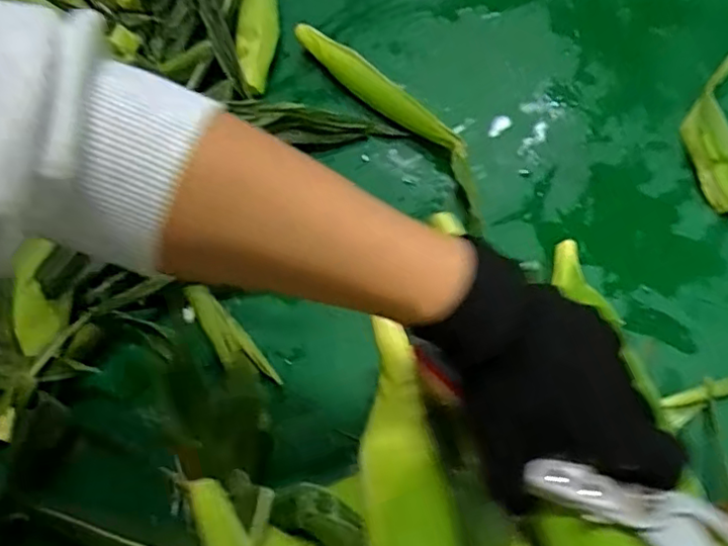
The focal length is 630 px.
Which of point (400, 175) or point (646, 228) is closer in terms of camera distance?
point (646, 228)

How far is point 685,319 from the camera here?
479mm

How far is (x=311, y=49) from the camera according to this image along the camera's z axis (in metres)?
0.631

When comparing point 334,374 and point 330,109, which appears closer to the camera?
point 334,374

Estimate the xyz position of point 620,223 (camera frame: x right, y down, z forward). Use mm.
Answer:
(222, -43, 519)

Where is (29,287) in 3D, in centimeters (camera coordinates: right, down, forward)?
(-23.2, 1.0, 47.3)

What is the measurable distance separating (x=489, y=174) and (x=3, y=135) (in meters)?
0.417

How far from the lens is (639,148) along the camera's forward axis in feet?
1.796

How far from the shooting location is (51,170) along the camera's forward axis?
0.220 m

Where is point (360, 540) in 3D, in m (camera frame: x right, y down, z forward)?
(-0.001, 0.166, 0.395)

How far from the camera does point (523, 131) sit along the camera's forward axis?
22.78 inches

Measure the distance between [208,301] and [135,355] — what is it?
0.078 metres

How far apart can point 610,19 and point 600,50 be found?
4.9cm

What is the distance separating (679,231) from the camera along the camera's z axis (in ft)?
1.664

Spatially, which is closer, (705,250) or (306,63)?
(705,250)

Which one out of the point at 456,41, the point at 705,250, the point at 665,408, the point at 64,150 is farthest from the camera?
the point at 456,41

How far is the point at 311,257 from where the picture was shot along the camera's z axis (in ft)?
0.820

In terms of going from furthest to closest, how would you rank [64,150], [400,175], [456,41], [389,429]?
[456,41]
[400,175]
[389,429]
[64,150]

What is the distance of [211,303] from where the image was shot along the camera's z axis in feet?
1.726

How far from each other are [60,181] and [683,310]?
1.468ft

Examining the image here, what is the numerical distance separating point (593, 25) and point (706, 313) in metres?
0.325

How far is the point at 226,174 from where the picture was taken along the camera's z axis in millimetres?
237
